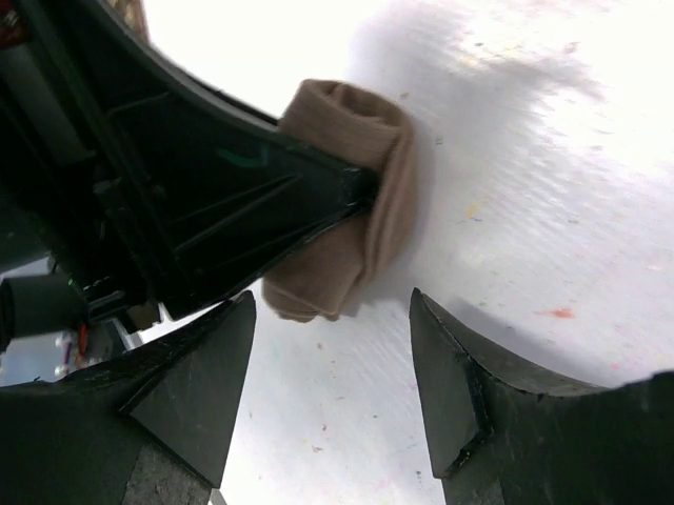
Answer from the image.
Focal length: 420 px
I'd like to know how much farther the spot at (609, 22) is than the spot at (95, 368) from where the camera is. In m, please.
0.043

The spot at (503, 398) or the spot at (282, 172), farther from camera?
spot at (282, 172)

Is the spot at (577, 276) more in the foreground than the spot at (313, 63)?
yes

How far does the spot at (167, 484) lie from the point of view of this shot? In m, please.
0.080

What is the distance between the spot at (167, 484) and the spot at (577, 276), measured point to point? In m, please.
0.126

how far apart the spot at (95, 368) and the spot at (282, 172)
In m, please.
0.079

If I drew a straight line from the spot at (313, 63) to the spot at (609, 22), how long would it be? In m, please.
0.129

